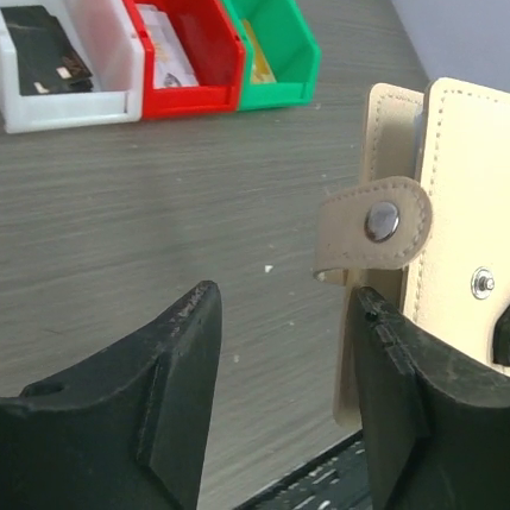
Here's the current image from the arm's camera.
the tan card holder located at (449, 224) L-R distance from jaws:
Right by 4 cm
